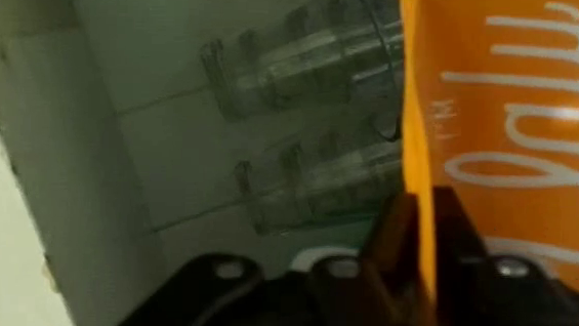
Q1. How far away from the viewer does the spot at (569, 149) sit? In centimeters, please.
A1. 17.9

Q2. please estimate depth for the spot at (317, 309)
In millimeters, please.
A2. 115

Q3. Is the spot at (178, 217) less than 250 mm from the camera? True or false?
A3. False

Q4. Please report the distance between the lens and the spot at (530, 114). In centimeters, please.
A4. 18.3

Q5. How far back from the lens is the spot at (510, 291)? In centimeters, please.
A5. 12.2

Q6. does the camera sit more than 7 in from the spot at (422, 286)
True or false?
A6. False

